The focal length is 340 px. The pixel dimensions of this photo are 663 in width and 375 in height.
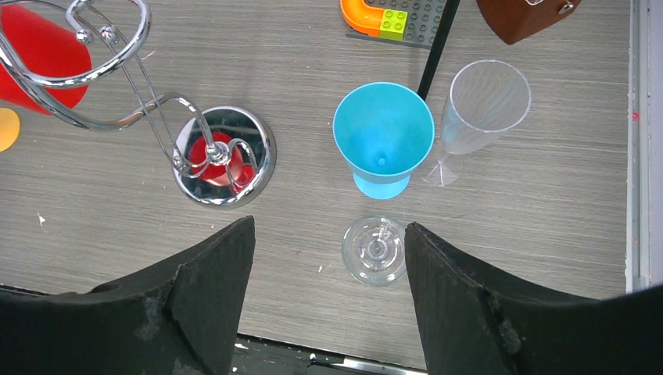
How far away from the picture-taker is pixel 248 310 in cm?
43.5

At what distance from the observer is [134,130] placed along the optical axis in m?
0.502

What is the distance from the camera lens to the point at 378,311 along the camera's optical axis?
1.362ft

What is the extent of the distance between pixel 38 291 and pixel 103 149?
22.1 centimetres

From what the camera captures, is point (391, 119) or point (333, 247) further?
point (333, 247)

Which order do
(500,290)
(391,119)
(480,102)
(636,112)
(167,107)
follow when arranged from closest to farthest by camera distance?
(500,290)
(480,102)
(391,119)
(636,112)
(167,107)

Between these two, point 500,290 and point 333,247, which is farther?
point 333,247

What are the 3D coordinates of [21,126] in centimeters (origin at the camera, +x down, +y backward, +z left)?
(-9.9, -52.9, 49.3)

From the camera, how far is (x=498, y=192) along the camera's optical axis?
1.380 ft

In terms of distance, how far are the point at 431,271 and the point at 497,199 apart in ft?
1.172

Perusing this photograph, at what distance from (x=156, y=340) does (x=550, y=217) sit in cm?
45.3

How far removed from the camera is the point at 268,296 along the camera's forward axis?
43.5 centimetres

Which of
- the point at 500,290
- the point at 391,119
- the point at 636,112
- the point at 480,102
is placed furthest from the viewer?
the point at 636,112

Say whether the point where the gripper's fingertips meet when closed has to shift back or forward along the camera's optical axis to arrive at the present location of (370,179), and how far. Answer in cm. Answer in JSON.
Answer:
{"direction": "forward", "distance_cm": 15.6}

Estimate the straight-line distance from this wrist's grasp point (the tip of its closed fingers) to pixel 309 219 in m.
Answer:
0.298

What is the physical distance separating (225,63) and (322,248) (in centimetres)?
30.9

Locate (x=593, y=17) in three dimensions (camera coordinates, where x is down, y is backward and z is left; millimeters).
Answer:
(-226, -443, -344)

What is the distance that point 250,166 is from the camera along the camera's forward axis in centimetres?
44.9

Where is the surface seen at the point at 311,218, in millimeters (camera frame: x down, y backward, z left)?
(39, -446, 29)

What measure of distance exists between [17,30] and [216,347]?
0.331 meters

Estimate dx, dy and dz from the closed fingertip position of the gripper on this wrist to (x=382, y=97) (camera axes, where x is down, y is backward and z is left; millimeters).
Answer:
(-98, -151, -47)

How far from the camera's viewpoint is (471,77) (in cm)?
24.7

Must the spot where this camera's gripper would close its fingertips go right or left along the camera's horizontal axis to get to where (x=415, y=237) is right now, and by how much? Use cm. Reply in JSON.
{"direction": "right", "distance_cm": 3.4}

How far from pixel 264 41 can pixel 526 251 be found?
45.7cm

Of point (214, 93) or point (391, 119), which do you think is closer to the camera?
point (391, 119)

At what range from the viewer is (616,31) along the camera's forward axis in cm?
43.5

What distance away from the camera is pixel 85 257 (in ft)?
1.565
